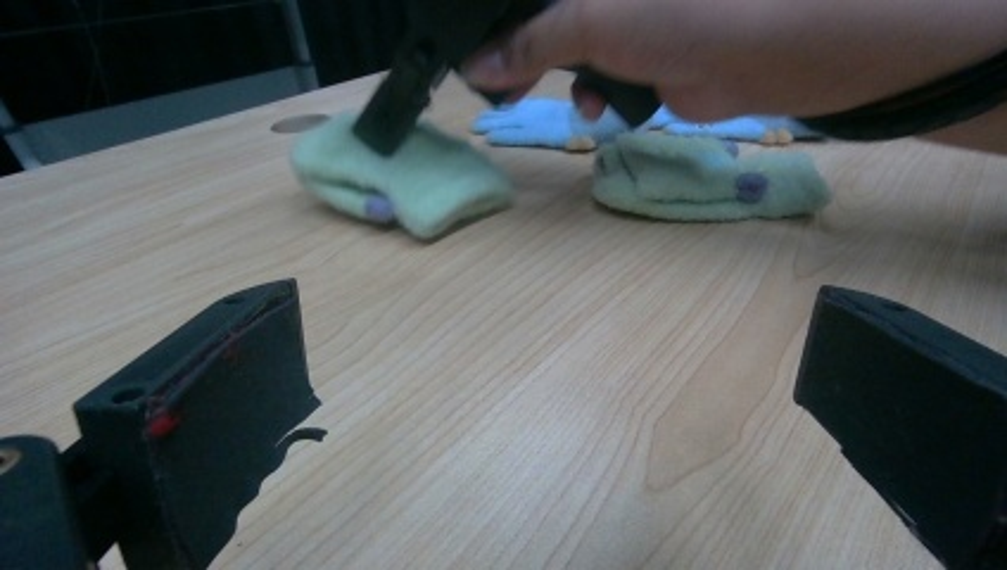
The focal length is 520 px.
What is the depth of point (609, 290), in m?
0.22
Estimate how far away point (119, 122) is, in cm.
126.9
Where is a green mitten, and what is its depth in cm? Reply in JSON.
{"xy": [431, 186], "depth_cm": 26.1}
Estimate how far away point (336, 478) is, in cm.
15.1
